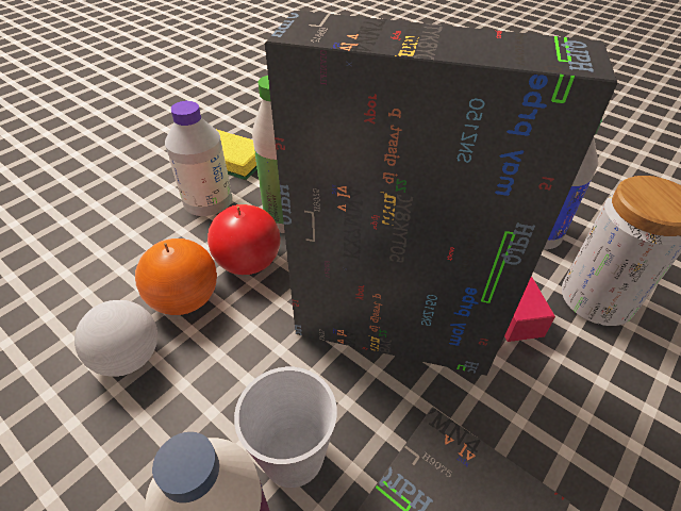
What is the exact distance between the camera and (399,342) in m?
0.430

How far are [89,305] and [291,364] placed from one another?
22.3 centimetres

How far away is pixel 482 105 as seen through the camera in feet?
0.844

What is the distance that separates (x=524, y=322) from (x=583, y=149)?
8.54 inches

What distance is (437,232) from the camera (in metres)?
0.328

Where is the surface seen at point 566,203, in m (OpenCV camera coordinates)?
(0.238, -0.054, 0.499)

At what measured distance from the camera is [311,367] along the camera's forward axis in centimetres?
43.9

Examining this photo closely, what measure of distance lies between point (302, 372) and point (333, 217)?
0.116 meters

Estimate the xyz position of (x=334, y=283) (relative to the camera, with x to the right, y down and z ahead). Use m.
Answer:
(-0.005, 0.023, 0.394)

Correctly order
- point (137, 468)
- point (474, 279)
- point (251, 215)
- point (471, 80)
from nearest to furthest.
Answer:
point (471, 80) → point (474, 279) → point (137, 468) → point (251, 215)

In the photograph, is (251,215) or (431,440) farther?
(251,215)

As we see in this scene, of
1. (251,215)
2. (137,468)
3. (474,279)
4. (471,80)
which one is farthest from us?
(251,215)

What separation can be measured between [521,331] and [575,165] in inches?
8.76

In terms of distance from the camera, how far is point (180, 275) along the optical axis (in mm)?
435

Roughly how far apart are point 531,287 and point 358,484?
0.805 ft

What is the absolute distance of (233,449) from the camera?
0.274 meters

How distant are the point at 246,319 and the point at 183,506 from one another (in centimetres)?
24.8

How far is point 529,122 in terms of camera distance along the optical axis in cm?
25.7

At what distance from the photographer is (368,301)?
0.400 meters

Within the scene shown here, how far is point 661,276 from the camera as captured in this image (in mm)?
421

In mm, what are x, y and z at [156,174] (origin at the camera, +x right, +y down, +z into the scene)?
(-249, -111, 644)

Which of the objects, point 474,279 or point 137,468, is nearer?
point 474,279

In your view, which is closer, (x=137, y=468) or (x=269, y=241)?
(x=137, y=468)
